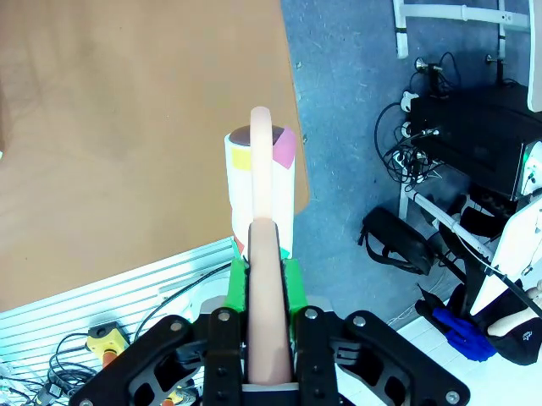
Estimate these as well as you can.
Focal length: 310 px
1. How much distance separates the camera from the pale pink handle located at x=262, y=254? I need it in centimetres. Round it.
14cm or so.
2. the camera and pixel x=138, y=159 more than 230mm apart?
yes
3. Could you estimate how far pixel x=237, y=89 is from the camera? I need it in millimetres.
It's about 362mm away.
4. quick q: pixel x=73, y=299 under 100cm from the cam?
yes
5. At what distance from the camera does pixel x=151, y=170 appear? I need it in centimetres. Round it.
Maybe 38cm.
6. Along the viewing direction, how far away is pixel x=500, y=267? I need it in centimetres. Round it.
92cm from the camera.
